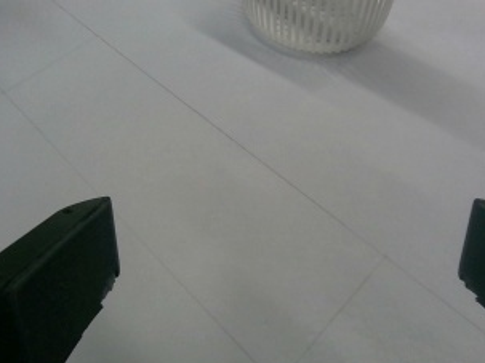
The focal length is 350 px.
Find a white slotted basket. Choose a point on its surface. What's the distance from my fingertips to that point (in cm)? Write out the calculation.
Where the fingertips would meet: pixel (282, 211), depth: about 11.2 cm
White slotted basket: pixel (314, 26), depth: about 25.5 cm
Forward = object depth - fingertip depth = 25.5 - 11.2 = 14.3 cm
Right of the fingertips: about 3.5 cm
Down from the fingertips: about -12.8 cm
Straight-line distance = sqrt(forward^2 + right^2 + down^2) = sqrt(14.3^2 + 3.5^2 + (-12.8)^2) = 19.5 cm
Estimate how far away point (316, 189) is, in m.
0.225
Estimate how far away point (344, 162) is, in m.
0.233
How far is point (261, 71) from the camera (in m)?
0.279
